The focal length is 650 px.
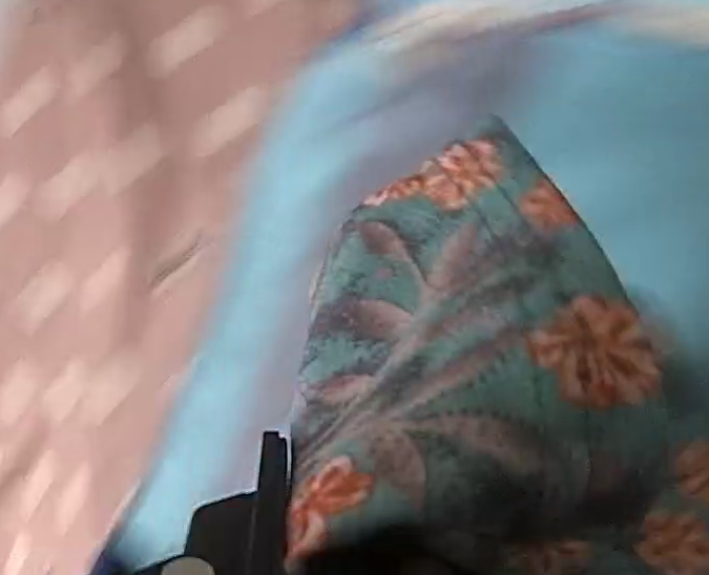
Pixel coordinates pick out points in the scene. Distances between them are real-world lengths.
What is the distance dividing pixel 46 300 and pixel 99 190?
0.743 feet

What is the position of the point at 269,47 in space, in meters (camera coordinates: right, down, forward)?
(-0.105, -0.309, 0.782)

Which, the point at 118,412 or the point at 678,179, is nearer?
the point at 678,179

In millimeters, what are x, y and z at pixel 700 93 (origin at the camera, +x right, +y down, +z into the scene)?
(138, -75, 220)

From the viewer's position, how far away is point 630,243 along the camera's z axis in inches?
8.62

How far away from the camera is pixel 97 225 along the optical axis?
949mm

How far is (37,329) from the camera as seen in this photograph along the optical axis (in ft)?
3.357

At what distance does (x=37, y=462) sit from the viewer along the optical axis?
100.0 cm

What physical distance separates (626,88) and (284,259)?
0.311 meters

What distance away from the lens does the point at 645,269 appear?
0.209 metres

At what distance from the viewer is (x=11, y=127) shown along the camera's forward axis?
1.010 metres

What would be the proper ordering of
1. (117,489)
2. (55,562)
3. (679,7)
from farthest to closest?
(55,562)
(117,489)
(679,7)

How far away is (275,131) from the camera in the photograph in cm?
62.0

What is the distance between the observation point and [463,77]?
360mm

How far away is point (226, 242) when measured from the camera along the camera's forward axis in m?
0.739

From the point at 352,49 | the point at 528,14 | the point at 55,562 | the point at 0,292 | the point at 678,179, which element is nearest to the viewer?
the point at 678,179

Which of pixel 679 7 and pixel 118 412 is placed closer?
pixel 679 7

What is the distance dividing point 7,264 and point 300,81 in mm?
736

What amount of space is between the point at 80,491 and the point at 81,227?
42.3cm

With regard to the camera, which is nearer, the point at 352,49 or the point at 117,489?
the point at 352,49

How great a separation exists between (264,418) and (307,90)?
0.316m

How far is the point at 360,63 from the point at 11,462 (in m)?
0.989

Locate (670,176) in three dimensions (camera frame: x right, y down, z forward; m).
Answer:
(0.118, -0.040, 0.216)
